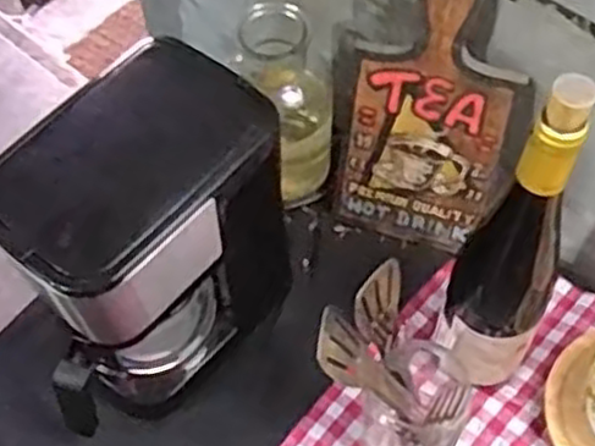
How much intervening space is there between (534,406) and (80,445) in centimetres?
38.4

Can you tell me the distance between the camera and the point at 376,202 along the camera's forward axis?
811 mm

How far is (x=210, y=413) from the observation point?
0.750m

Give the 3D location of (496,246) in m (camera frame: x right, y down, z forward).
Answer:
(0.134, 0.015, 0.597)

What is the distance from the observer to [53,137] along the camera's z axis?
577mm

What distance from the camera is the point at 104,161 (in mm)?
566

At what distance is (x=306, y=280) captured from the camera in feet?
2.675

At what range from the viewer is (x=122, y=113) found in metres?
0.591

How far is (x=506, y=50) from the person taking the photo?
2.255 feet

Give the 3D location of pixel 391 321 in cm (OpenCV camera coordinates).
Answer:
(6.4, 6.8, 60.8)

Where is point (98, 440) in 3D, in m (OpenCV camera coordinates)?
(-0.171, 0.184, 0.731)

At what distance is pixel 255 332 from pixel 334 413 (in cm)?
10.3

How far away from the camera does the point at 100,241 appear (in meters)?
0.543

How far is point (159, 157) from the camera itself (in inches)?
22.69
